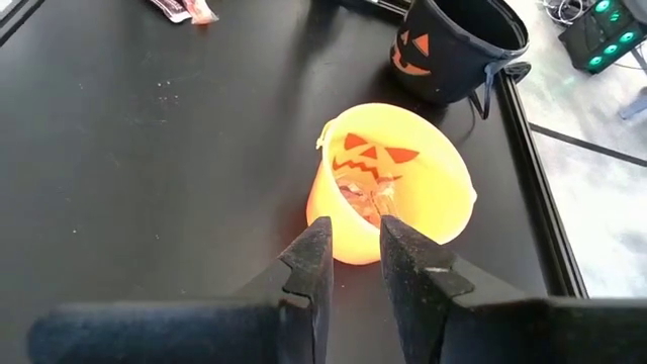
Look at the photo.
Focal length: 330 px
[INFO] TCP advance needed to reach the orange pumpkin-faced cup: 25.4 centimetres
[INFO] lateral correction for the orange pumpkin-faced cup: 5.4 centimetres to the right
